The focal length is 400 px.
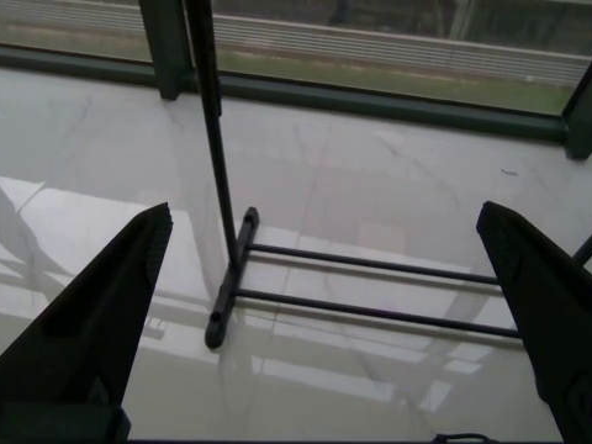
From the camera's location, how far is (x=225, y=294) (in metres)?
0.909

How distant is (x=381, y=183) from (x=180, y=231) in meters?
0.620

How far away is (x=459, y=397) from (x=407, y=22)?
1129mm

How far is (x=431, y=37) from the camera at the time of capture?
1.333 metres

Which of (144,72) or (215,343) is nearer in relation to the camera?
(215,343)

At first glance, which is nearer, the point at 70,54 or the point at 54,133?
the point at 54,133

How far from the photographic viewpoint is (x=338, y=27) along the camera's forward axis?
53.90 inches

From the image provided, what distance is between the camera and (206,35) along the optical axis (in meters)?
0.545

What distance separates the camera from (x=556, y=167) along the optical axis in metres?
1.328

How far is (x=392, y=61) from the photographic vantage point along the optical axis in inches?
55.53

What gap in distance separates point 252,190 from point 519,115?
0.988 m

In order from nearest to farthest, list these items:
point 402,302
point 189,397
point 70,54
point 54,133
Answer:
point 189,397, point 402,302, point 54,133, point 70,54

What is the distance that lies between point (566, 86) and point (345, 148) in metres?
0.773

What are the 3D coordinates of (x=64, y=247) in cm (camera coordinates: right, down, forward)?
(-60.1, 6.6, 103.0)

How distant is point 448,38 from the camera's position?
1.326 meters

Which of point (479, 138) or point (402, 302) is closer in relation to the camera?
point (402, 302)

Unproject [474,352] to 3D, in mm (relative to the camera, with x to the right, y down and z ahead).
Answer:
(393, 287, 887)

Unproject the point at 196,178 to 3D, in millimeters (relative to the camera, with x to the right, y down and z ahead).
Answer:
(-305, -134, 1233)

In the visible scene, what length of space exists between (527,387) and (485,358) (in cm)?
9.3

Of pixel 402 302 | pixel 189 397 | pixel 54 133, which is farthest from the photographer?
pixel 54 133

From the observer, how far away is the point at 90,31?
153.6 centimetres

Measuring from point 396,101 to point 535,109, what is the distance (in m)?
0.486

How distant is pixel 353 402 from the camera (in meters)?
0.802
